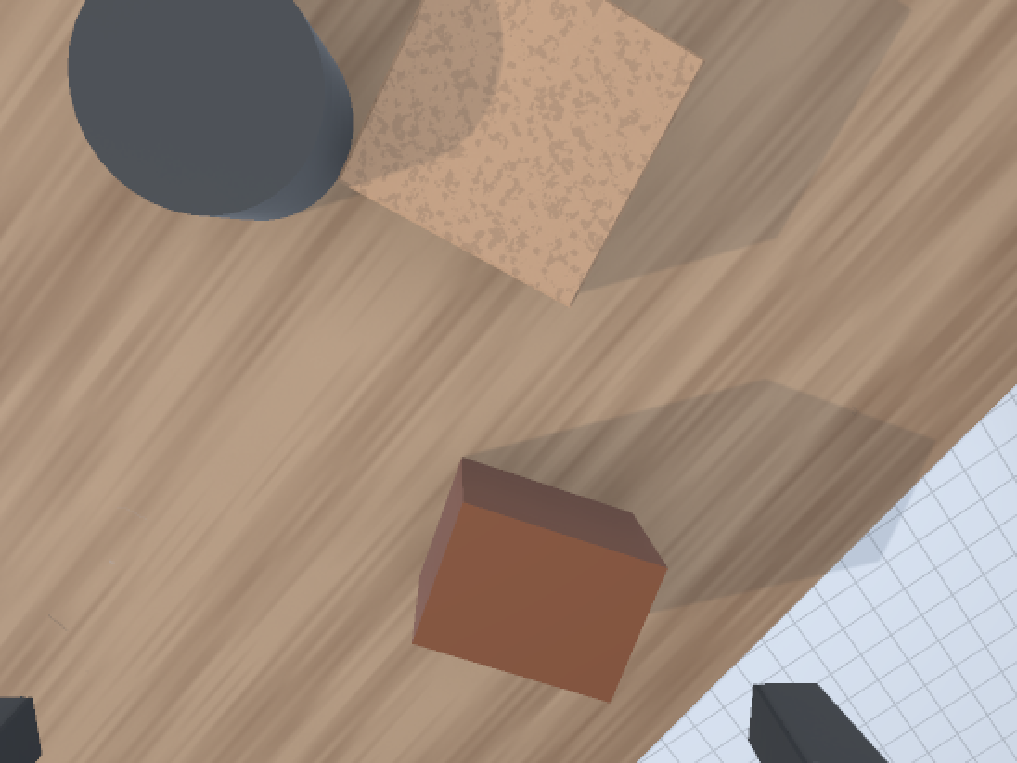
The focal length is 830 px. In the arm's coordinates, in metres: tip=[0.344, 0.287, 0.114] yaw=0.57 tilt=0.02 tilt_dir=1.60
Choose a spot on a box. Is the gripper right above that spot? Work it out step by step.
Box: at (522, 129)
Spot straight below the gripper: (429, 470)
Error right in the image: about 0.024 m
Error up in the image: about 0.091 m
Image right, in the arm's axes = (cos(yaw), sin(yaw)) = (cos(0.57), sin(0.57)) = (0.842, 0.540)
Image up, in the arm's axes = (-sin(yaw), cos(yaw)) = (-0.540, 0.842)
Move = error right * image right + error up * image up = 0.024 * (0.842, 0.540) + 0.091 * (-0.540, 0.842) = (-0.029, 0.090) m
Target = tip + move = (0.344, 0.287) + (-0.029, 0.090) = (0.315, 0.377) m
Length of the move = sqrt((-0.029)^2 + 0.090^2) = 0.095 m
Lined up (within 0.02 m)? 0.095 >= 0.02, so no
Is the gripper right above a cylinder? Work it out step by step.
Cylinder: at (210, 104)
Spot straight below the gripper: (429, 470)
Error right in the image: about -0.042 m
Error up in the image: about 0.094 m
Image right, in the arm's axes = (cos(yaw), sin(yaw)) = (cos(0.57), sin(0.57)) = (0.842, 0.540)
Image up, in the arm's axes = (-sin(yaw), cos(yaw)) = (-0.540, 0.842)
Move = error right * image right + error up * image up = -0.042 * (0.842, 0.540) + 0.094 * (-0.540, 0.842) = (-0.086, 0.056) m
Target = tip + move = (0.344, 0.287) + (-0.086, 0.056) = (0.258, 0.343) m
Length of the move = sqrt((-0.086)^2 + 0.056^2) = 0.103 m
Lined up (within 0.02 m)? 0.103 >= 0.02, so no
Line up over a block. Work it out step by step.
Block: at (535, 581)
Spot straight below the gripper: (429, 470)
Error right in the image: about 0.028 m
Error up in the image: about -0.017 m
Image right, in the arm's axes = (cos(yaw), sin(yaw)) = (cos(0.57), sin(0.57)) = (0.842, 0.540)
Image up, in the arm's axes = (-sin(yaw), cos(yaw)) = (-0.540, 0.842)
Move = error right * image right + error up * image up = 0.028 * (0.842, 0.540) + (-0.017) * (-0.540, 0.842) = (0.033, 0.001) m
Target = tip + move = (0.344, 0.287) + (0.033, 0.001) = (0.377, 0.288) m
Length of the move = sqrt(0.033^2 + 0.001^2) = 0.033 m
Lined up already (within 0.02 m)? 0.033 >= 0.02, so no
